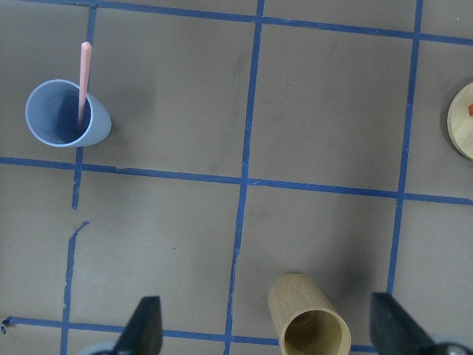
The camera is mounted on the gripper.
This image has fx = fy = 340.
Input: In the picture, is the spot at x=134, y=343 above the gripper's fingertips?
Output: No.
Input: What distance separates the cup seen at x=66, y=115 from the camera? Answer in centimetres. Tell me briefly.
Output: Around 48.0 centimetres.
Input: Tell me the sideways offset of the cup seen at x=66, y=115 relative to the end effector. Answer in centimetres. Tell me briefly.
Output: Just about 25.5 centimetres to the left.
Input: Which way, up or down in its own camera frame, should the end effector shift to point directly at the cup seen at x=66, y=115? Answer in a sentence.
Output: It's up.
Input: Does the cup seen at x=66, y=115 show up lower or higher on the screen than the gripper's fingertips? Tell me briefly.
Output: The cup seen at x=66, y=115 is higher in the picture.
